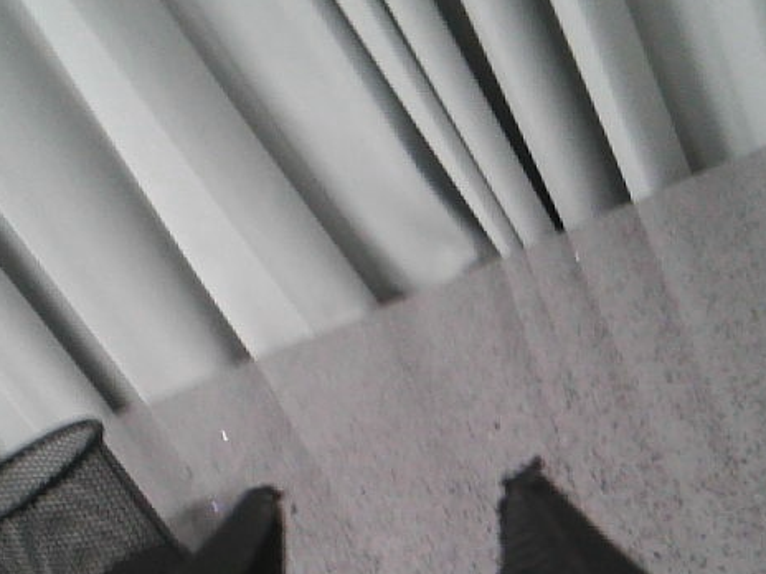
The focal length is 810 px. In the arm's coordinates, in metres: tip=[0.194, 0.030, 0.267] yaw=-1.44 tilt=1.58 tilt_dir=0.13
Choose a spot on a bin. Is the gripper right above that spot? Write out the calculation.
Bin: at (55, 523)
Going straight down, the gripper lands: below the image
Offset right in the image ≈ -0.233 m
Offset up in the image ≈ 0.257 m
Image right, in the arm's axes = (cos(yaw), sin(yaw)) = (cos(-1.44), sin(-1.44)) = (0.130, -0.991)
Image up, in the arm's axes = (-sin(yaw), cos(yaw)) = (0.991, 0.130)
Move = offset right × image right + offset up × image up = -0.233 × (0.130, -0.991) + 0.257 × (0.991, 0.130) = (0.224, 0.264) m
Target = tip + move = (0.194, 0.030) + (0.224, 0.264) = (0.418, 0.294) m
Distance to move = √(0.224² + 0.264²) = 0.346 m
Lined up (within 0.02 m)? 0.346 ≥ 0.02, so no
